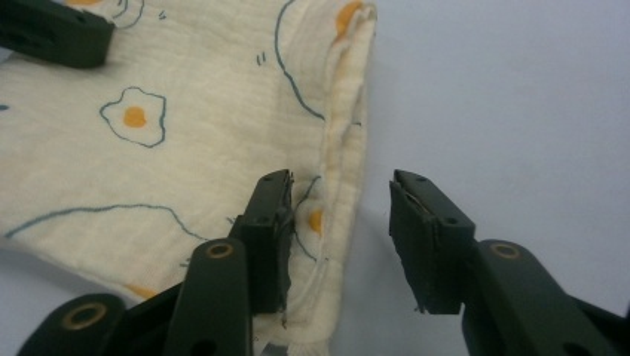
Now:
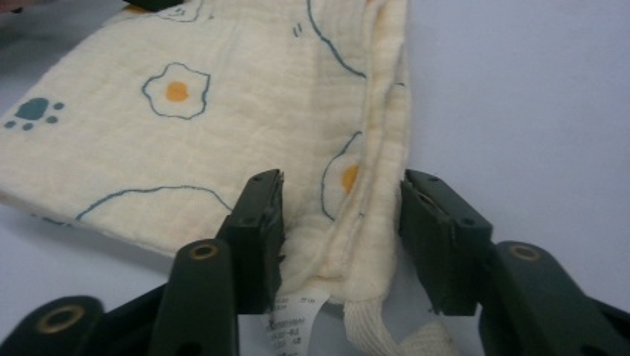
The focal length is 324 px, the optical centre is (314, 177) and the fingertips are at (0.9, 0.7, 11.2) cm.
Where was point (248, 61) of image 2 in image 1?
[207, 87]
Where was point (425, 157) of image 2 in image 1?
[375, 200]
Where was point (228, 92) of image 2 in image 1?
[185, 119]
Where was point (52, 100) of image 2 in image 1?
out of view
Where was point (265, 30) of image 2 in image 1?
[226, 51]
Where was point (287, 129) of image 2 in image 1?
[247, 162]
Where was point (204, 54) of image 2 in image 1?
[160, 77]
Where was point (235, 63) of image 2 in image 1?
[192, 89]
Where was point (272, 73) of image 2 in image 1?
[231, 101]
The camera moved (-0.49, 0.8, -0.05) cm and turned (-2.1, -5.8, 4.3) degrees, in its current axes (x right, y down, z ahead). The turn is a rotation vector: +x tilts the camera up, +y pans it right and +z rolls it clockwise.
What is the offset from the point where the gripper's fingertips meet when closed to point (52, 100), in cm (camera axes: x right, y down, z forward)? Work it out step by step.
Same point in image 1: out of view, so can't triangulate
Depth ≈ 11.0 cm
Right of the camera = (x − centre x) × depth ÷ focal length = (52 − 314) × 11.0 ÷ 324 = -8.9 cm
Down from the camera = (y − centre y) × depth ÷ focal length = (100 − 177) × 11.0 ÷ 324 = -2.6 cm
Offset = (right, down, depth) − fingertips = (-8.9, -2.6, 11.0) − (0.9, 0.7, 11.2) = (-9.8, -3.3, -0.2) cm
Between the fingers? no
